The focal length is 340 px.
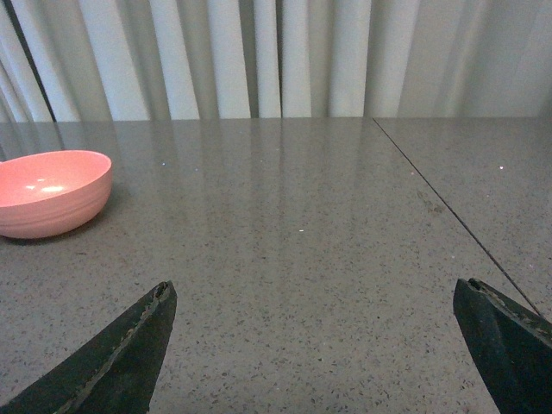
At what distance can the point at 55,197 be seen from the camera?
0.295 meters

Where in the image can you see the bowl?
(48,190)

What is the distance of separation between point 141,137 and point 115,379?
60.3 cm

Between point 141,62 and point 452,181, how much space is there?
0.613 m

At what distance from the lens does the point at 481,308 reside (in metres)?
0.087

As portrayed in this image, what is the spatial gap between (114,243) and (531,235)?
412 millimetres

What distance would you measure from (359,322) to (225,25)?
595 mm

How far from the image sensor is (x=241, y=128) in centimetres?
63.7

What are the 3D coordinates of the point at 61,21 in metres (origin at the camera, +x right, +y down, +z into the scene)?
(-0.407, -0.361, 0.645)

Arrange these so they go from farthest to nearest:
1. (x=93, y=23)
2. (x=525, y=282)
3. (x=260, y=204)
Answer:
(x=93, y=23) → (x=260, y=204) → (x=525, y=282)

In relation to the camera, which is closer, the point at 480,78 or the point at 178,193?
the point at 178,193

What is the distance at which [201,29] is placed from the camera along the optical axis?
0.662m

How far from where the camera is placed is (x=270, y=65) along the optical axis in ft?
2.206

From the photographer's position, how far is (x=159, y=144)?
0.581 metres

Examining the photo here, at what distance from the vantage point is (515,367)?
78mm

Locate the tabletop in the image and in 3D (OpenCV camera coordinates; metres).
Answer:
(448,207), at (0.195, -0.004, 0.388)

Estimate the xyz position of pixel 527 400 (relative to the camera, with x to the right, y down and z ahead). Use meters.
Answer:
(0.055, 0.042, 0.075)

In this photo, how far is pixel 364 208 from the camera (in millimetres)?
387
